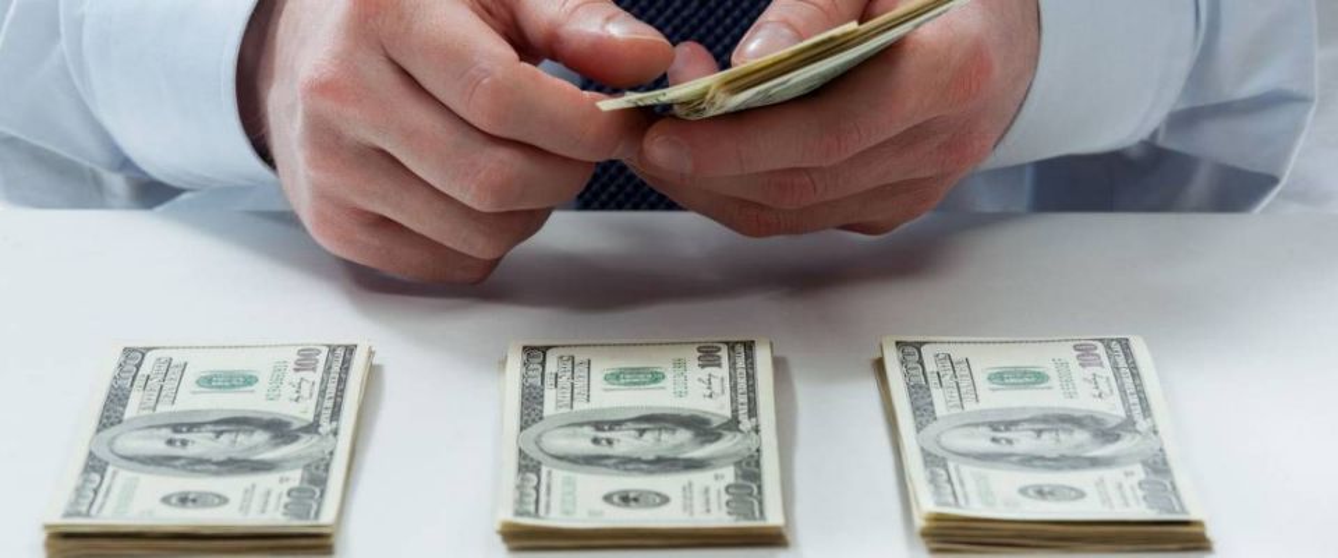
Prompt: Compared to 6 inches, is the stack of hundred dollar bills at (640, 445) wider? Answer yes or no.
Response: No.

